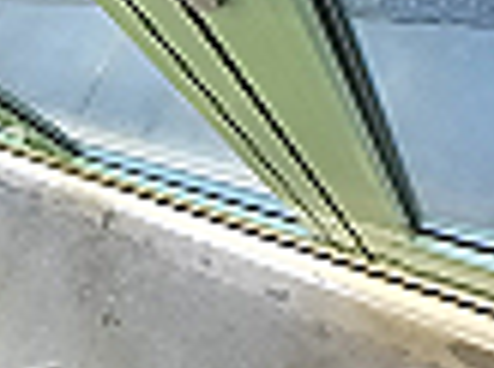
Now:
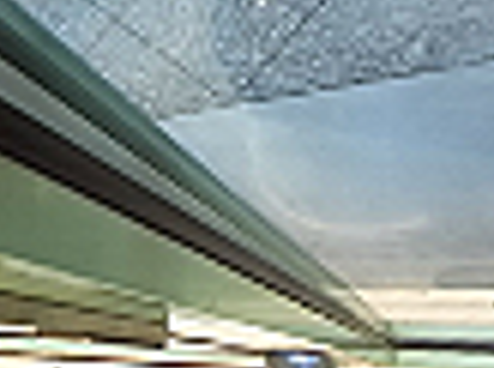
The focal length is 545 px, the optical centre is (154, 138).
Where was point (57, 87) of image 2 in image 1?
moved
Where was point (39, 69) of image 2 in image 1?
moved
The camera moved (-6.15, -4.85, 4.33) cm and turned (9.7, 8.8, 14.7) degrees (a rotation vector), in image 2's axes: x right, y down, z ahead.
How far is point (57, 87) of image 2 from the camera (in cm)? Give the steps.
In image 1: it moved, so can't triangulate
Depth by eye ~ 15.4 cm
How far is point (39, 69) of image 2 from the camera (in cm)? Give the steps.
In image 1: it moved, so can't triangulate
Depth by eye ~ 14.7 cm
